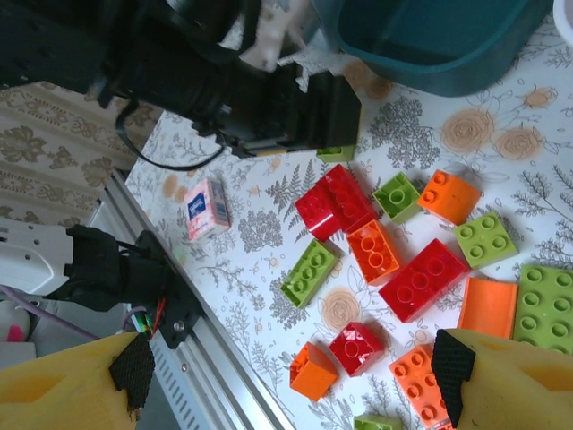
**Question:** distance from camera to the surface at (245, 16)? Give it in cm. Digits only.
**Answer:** 20.3

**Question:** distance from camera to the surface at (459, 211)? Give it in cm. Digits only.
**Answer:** 27.1

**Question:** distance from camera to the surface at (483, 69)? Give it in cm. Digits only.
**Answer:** 25.9

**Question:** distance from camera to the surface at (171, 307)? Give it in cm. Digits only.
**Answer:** 46.3

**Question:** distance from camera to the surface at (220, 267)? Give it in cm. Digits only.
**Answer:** 43.9

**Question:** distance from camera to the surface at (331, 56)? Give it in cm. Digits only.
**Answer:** 41.4

